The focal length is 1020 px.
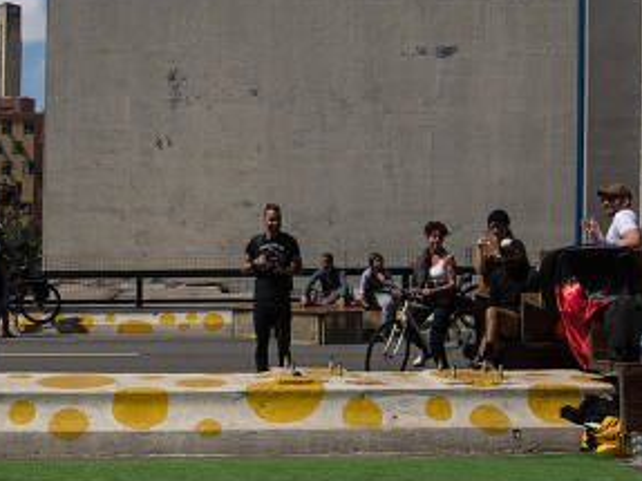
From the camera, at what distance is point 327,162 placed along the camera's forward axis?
55.7 metres

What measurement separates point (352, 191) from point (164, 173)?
10.3 metres

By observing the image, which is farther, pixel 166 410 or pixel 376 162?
pixel 376 162

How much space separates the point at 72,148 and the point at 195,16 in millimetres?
9866

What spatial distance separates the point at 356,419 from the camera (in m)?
8.38

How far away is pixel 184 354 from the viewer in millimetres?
16392

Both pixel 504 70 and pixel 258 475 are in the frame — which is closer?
pixel 258 475

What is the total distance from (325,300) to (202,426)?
12.0 metres

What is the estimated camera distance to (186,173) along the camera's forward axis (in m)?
54.8

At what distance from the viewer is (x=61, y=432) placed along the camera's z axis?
26.7ft

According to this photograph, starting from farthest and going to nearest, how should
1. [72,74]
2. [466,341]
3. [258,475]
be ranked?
[72,74]
[466,341]
[258,475]

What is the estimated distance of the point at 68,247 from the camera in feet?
177

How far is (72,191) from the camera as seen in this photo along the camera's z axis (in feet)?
177

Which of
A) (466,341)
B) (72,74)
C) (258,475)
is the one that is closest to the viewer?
(258,475)

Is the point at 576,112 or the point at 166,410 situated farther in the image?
the point at 576,112

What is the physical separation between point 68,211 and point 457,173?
21.3 meters

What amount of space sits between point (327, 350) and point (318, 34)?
39908mm

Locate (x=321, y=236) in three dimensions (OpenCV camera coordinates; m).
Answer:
(-0.06, -0.27, 54.98)

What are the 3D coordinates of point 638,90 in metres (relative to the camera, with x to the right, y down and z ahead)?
(22.87, -10.91, 74.82)

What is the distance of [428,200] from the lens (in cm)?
5587

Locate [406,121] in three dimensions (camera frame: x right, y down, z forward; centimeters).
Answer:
(460, -654, 5595)

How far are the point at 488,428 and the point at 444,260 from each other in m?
4.44

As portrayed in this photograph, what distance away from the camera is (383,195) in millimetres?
55867
